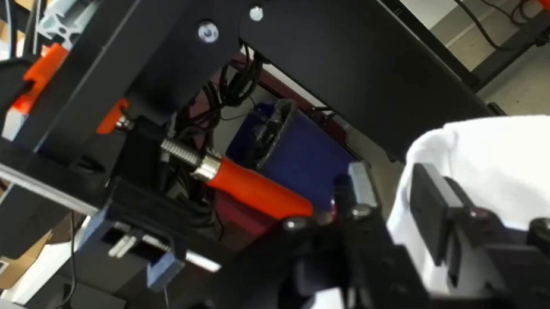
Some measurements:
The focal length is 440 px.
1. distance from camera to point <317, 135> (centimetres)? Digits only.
145.9
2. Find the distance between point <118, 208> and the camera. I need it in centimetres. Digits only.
19.9
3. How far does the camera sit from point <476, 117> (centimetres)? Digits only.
30.1
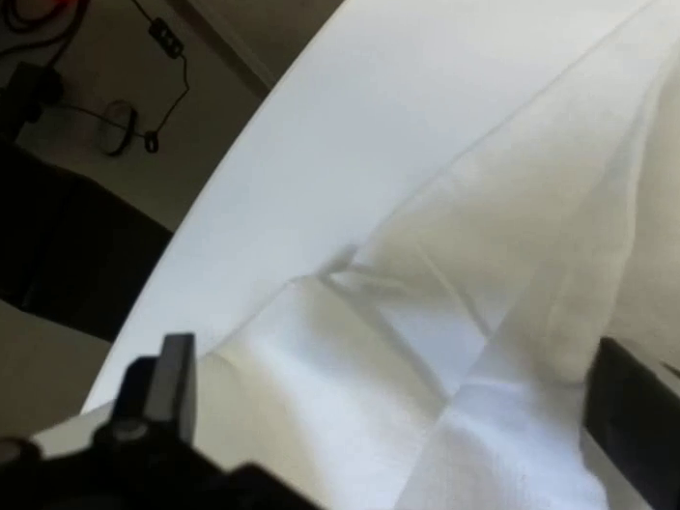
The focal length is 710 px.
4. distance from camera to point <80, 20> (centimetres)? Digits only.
137.8
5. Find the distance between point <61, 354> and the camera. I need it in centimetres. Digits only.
120.6
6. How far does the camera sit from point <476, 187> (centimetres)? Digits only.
20.1
